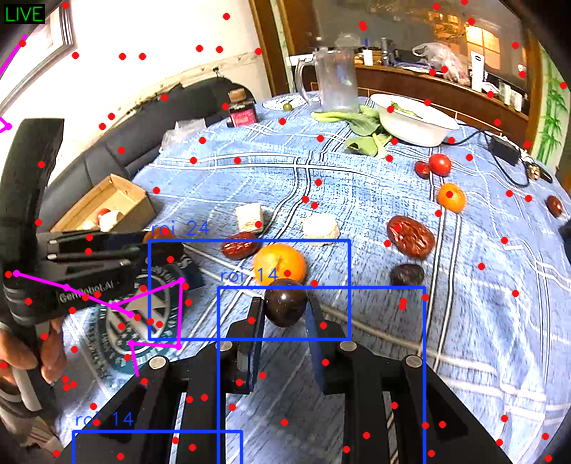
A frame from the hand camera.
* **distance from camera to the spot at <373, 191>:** 0.18 metres
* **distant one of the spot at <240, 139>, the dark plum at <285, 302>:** the spot at <240, 139>
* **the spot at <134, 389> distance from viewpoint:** 0.05 metres
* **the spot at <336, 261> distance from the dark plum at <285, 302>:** 0.07 metres
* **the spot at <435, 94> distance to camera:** 0.51 metres
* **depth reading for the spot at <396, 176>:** 0.22 metres
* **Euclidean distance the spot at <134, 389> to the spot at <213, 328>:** 0.10 metres
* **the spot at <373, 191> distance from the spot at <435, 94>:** 0.77 metres
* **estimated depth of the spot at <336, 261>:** 0.17 metres
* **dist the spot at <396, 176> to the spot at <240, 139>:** 0.27 metres
